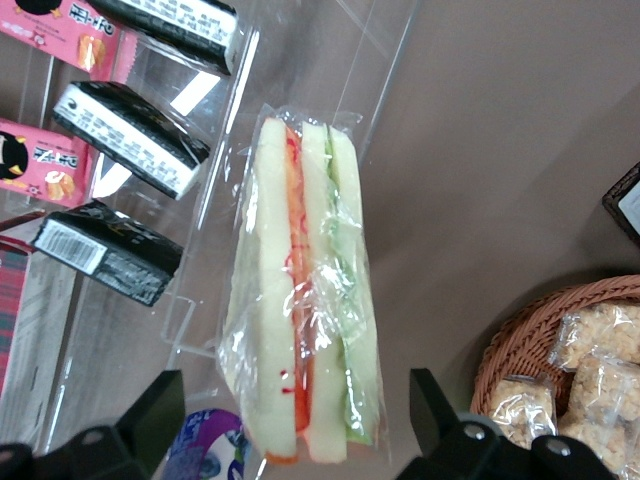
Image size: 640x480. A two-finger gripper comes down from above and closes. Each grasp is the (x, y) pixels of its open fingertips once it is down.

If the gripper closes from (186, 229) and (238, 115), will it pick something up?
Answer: No

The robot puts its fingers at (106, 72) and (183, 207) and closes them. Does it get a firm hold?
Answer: Yes

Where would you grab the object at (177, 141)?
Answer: [[125, 176], [175, 100]]

